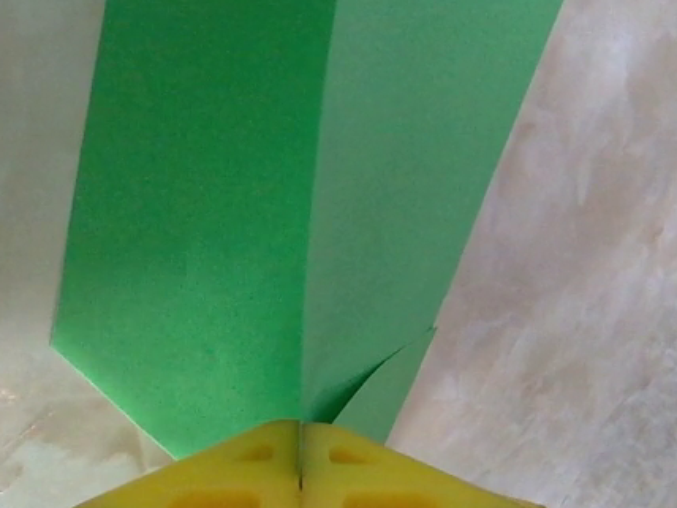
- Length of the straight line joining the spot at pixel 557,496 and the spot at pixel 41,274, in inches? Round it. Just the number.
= 12
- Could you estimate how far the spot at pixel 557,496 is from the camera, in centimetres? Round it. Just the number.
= 33
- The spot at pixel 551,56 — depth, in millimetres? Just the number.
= 171
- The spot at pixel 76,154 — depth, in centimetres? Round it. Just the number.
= 9
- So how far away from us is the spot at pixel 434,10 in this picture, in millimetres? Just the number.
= 129
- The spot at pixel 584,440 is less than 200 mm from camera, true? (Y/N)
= N.
